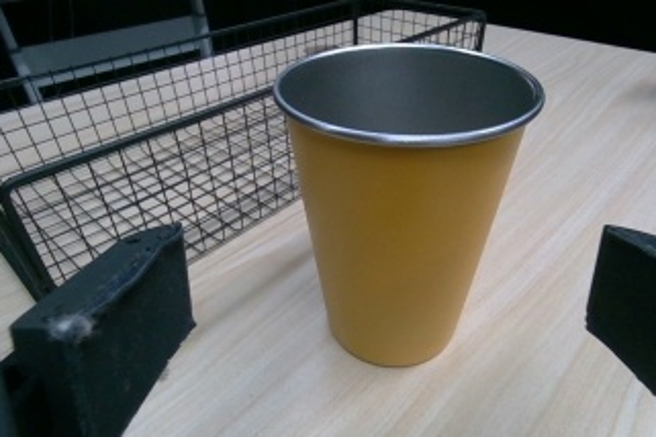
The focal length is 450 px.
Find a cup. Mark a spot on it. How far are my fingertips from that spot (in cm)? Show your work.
Where the fingertips would meet: at (387, 242), depth: about 11.4 cm
Cup: at (407, 203), depth: about 12.5 cm
Forward = object depth - fingertip depth = 12.5 - 11.4 = 1.1 cm
Right of the fingertips: about 0.7 cm
Down from the fingertips: about -1.0 cm
Straight-line distance = sqrt(forward^2 + right^2 + down^2) = sqrt(1.1^2 + 0.7^2 + (-1.0)^2) = 1.6 cm
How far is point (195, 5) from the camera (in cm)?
194.8
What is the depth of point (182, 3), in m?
2.136
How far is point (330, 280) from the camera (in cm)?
16.8
